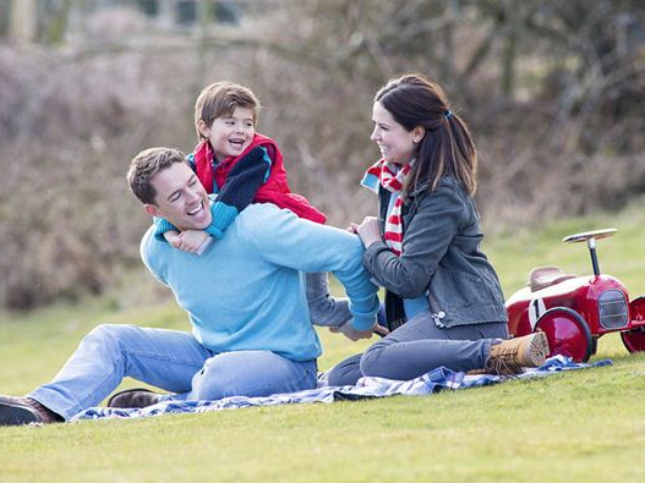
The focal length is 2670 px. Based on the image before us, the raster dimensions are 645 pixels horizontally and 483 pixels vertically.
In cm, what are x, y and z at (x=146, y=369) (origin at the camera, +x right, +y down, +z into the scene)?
(-88, 64, 1338)

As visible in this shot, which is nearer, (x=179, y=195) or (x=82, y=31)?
(x=179, y=195)

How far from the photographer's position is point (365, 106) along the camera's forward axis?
37.3 meters

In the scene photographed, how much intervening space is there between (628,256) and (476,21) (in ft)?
38.2

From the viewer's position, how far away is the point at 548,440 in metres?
9.56

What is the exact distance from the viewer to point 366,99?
37377 millimetres

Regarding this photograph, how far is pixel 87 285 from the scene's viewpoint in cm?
3637

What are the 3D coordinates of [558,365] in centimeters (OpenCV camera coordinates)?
(112, 59, 1271)

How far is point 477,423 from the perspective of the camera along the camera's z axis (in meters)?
10.4

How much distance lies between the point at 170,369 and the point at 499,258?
1733cm

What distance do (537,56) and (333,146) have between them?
4.10m

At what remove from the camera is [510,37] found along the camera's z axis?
127ft

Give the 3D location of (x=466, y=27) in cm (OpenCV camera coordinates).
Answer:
(210, -312, 3888)

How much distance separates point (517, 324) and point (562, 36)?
24711 millimetres

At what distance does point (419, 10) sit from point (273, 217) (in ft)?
86.8

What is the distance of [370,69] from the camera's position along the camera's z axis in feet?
126

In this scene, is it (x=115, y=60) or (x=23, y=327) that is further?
(x=115, y=60)

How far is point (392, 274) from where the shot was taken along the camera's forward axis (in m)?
12.4

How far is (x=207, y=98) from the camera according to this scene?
13.2 metres

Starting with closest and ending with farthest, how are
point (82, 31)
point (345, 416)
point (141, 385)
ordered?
point (345, 416) → point (141, 385) → point (82, 31)

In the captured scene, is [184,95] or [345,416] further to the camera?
[184,95]

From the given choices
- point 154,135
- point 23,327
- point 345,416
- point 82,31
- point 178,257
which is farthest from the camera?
point 82,31

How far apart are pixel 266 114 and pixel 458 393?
25958 millimetres
